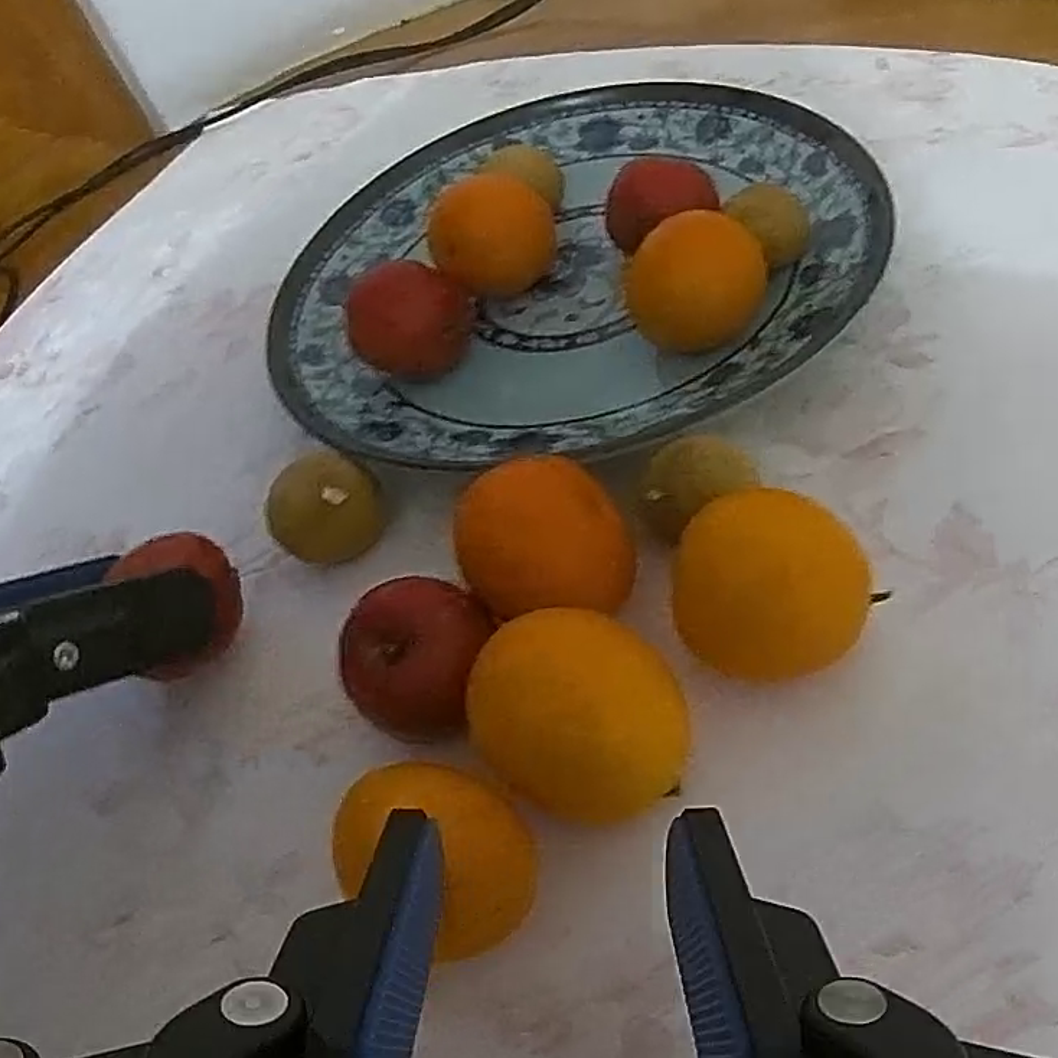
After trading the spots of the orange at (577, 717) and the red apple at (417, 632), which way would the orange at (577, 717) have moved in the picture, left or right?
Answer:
left
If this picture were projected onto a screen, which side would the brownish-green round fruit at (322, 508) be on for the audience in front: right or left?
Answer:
left
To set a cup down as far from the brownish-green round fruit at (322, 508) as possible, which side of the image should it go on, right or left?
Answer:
right
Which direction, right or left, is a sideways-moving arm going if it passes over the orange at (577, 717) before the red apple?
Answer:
left
